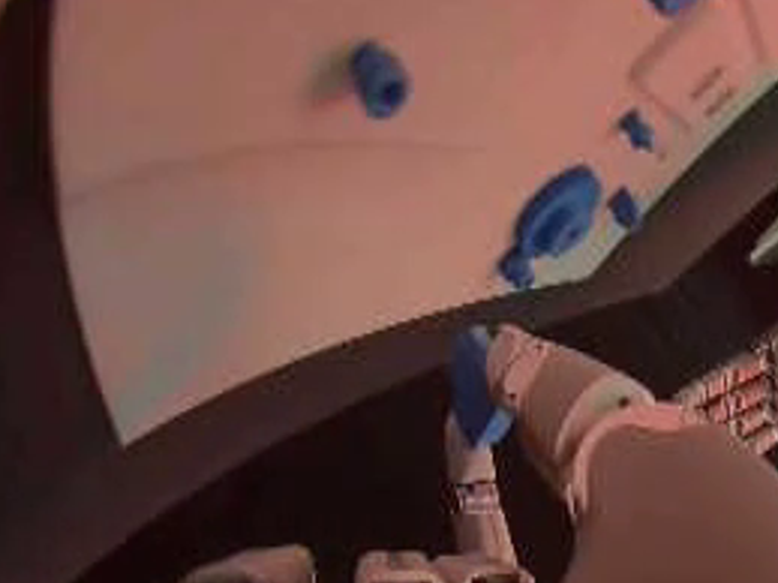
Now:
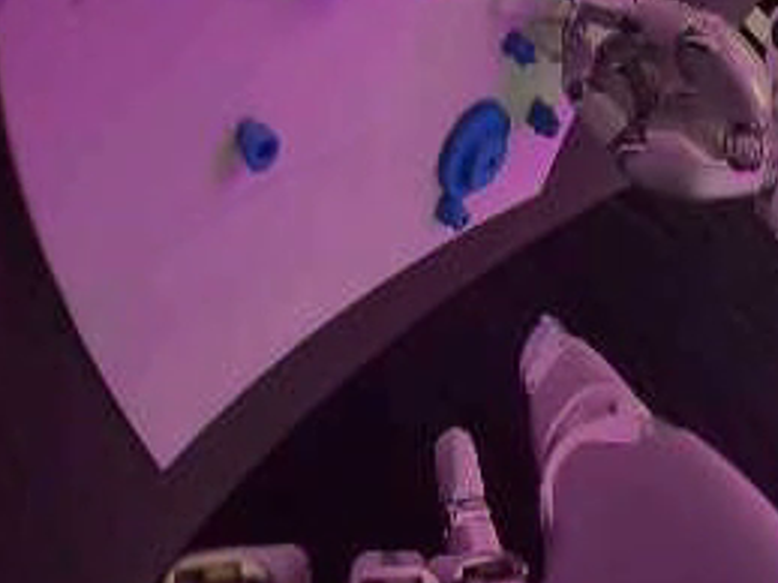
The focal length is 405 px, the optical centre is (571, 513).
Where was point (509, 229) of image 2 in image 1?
[548, 305]
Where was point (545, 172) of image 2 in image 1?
[599, 261]
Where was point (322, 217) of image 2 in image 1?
[399, 217]
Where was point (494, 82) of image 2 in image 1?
[599, 152]
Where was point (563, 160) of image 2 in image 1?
[614, 257]
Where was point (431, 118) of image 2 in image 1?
[537, 161]
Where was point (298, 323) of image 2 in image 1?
[330, 328]
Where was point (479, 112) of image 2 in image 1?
[580, 177]
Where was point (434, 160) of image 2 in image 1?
[520, 207]
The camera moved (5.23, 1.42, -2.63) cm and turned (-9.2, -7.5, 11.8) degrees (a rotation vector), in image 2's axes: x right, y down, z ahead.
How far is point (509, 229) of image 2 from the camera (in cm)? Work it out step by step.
Same point in image 1: (548, 305)
Lens distortion: too large to triangulate
Estimated depth ≈ 40.2 cm
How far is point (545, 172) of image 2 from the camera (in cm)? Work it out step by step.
Same point in image 1: (599, 261)
Lens distortion: too large to triangulate
Estimated depth ≈ 35.9 cm
